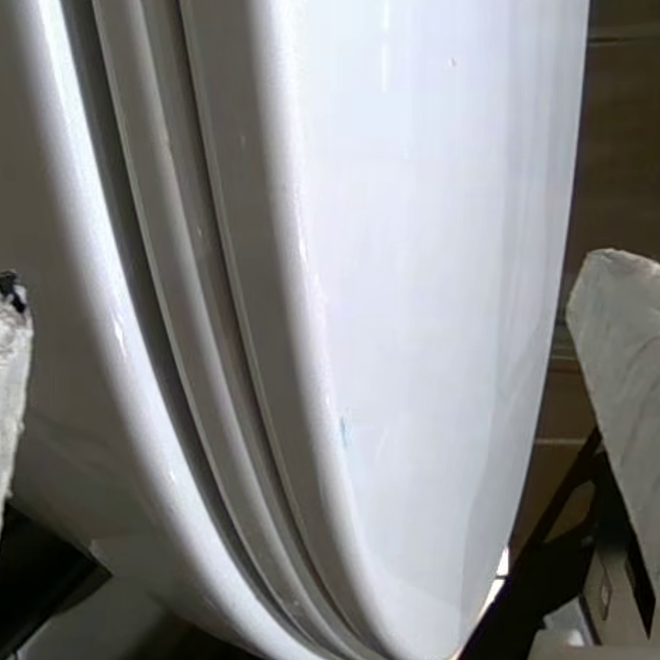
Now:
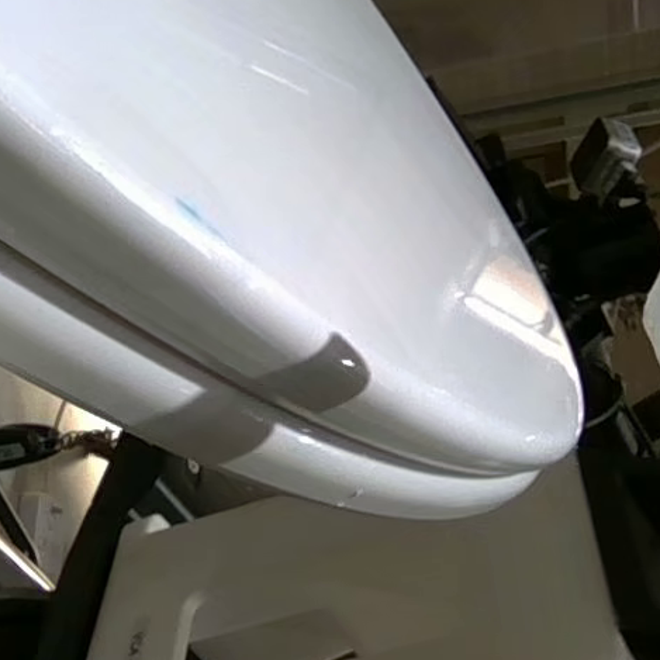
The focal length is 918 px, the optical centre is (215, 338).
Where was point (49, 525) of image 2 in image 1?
hidden
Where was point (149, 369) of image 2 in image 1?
moved
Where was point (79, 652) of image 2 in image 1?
out of view
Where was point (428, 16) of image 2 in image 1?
out of view
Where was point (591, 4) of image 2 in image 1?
out of view
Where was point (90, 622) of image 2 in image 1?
out of view
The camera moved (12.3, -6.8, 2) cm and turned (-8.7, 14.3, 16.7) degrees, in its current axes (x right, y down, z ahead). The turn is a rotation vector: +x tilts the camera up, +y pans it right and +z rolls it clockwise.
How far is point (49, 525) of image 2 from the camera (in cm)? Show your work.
Same point in image 1: hidden, so can't triangulate
Depth by eye ≈ 83.3 cm
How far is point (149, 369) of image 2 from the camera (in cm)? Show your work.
Same point in image 1: it moved, so can't triangulate
Depth by eye ≈ 14.0 cm
